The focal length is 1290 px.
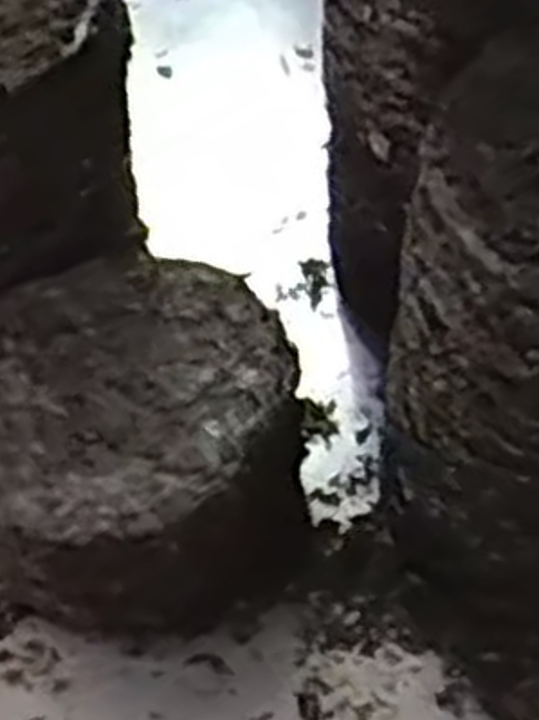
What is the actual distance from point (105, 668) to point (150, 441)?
13.4 cm

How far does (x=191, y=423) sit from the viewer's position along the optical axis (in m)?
0.681

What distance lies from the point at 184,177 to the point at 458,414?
48.4cm

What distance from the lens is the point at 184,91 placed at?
1102mm

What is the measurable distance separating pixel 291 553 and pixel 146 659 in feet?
0.331

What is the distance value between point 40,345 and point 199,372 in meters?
0.098

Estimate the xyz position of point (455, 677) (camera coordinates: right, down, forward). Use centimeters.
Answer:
(9.9, 17.0, 67.8)

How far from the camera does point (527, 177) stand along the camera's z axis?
55.2cm

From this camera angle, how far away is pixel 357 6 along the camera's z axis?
2.250ft

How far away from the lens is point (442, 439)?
0.643 m

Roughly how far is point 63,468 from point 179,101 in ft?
1.644

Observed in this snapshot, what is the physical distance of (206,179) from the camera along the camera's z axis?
1034 mm

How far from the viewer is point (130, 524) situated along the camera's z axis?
2.109 feet

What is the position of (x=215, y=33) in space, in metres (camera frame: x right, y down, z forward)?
(-0.045, -0.274, 1.111)

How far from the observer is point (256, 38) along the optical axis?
109.3 centimetres

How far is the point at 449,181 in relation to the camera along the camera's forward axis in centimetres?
56.1

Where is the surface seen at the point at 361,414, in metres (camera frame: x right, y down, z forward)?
(0.059, 0.035, 0.820)
